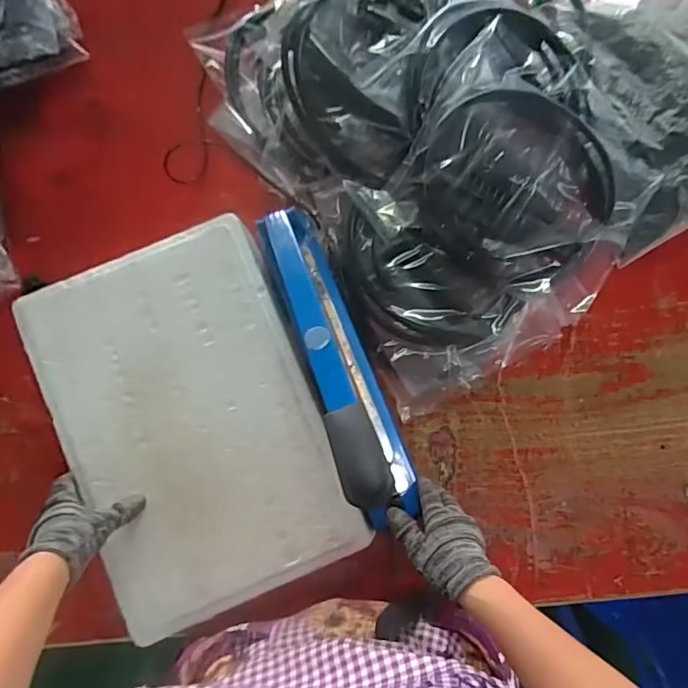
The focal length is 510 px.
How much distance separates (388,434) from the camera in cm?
57.5

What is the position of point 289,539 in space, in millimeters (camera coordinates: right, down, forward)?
(-57, 220, 557)

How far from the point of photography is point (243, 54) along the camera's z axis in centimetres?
72.9

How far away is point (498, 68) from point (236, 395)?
0.499 meters

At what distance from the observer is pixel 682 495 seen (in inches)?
22.16

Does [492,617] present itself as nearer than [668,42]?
Yes

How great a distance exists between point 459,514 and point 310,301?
26.4 centimetres

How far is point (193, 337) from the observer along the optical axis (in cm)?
61.7

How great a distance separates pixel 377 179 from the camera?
2.128 feet

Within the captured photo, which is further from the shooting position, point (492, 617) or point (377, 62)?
point (377, 62)

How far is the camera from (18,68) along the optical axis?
0.772 meters

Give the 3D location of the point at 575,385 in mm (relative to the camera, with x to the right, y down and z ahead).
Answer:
(301, 55, 614)

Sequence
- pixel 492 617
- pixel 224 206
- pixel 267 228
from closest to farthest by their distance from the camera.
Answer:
1. pixel 492 617
2. pixel 267 228
3. pixel 224 206

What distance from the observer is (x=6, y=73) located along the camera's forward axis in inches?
30.41

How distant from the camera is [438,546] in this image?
0.459 metres

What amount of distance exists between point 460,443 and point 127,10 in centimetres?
73.3

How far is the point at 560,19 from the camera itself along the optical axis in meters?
0.686

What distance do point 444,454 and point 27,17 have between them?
0.733 m

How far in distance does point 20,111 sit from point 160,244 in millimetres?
303

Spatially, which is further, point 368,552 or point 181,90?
point 181,90

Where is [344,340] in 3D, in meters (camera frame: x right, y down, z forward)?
(0.005, 0.000, 0.572)

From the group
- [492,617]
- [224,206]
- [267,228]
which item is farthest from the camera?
[224,206]

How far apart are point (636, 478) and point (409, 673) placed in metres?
0.409
